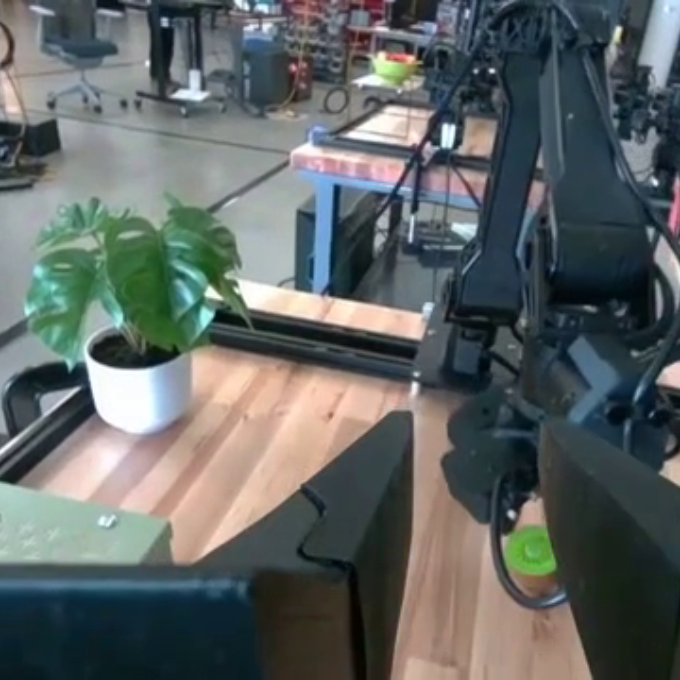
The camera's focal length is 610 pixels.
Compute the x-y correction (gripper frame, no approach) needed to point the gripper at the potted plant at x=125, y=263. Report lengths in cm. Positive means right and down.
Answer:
(-24.3, 4.7)
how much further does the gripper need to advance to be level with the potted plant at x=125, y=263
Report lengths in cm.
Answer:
37.1
